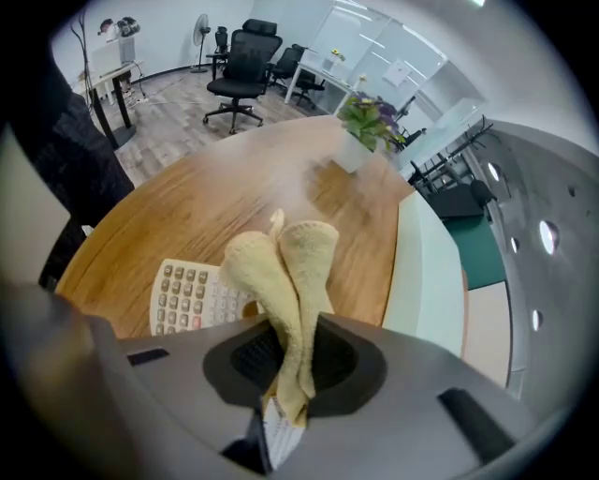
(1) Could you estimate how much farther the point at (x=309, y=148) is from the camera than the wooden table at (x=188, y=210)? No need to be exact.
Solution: About 134 millimeters.
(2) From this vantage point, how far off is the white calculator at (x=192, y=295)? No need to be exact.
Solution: About 124 millimeters.
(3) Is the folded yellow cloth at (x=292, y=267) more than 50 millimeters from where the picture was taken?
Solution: Yep.
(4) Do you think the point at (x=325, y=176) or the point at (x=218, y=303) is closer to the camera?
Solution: The point at (x=218, y=303).
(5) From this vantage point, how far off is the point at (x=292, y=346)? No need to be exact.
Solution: About 84 millimeters.
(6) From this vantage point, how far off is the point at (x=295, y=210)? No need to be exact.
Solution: About 211 millimeters.
